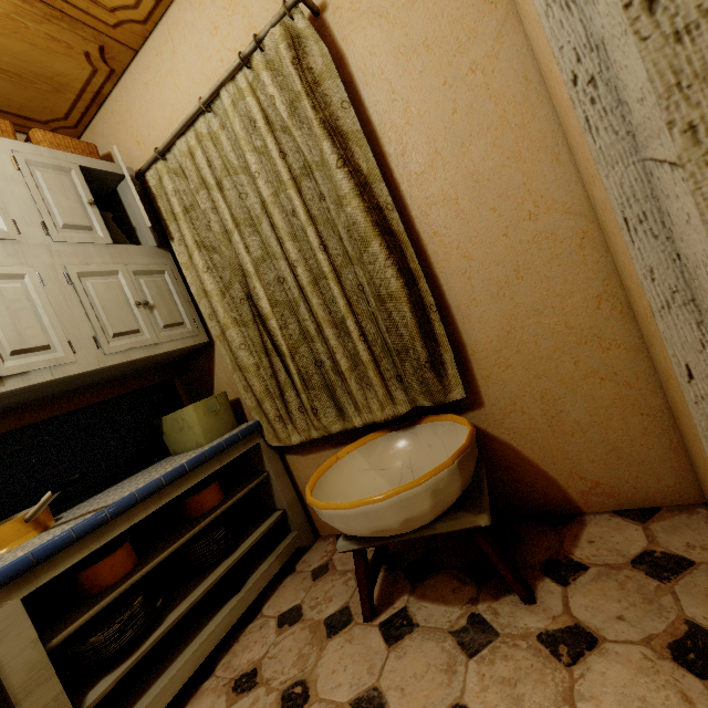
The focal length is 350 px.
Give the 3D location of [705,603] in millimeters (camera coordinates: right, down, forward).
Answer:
(952, 676, 959)

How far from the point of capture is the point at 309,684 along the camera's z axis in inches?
47.8

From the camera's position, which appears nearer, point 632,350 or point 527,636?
point 527,636

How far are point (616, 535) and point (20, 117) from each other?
3562 millimetres

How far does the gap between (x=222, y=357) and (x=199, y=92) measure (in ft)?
4.65

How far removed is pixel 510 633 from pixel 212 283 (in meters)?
1.97

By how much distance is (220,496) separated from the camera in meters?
1.85

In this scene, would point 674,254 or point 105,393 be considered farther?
point 105,393

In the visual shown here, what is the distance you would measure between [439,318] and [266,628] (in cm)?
156

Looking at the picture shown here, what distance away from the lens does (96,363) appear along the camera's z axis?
1.60 meters

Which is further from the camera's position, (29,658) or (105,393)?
(105,393)

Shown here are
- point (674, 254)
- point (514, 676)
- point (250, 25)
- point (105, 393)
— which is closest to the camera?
point (674, 254)

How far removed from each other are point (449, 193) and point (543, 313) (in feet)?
1.96

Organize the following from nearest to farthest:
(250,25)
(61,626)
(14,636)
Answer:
1. (14,636)
2. (61,626)
3. (250,25)

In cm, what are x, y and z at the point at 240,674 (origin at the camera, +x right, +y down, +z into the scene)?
(-44, 125, 138)

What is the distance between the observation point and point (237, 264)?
1760mm

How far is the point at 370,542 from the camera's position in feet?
4.21

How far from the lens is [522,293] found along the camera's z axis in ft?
4.50

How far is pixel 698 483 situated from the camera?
126 cm

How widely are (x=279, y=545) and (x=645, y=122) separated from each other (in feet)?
7.16

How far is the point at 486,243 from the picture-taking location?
139 centimetres

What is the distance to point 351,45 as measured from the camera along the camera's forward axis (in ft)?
4.74

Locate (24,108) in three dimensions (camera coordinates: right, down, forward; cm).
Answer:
(-184, -137, 198)
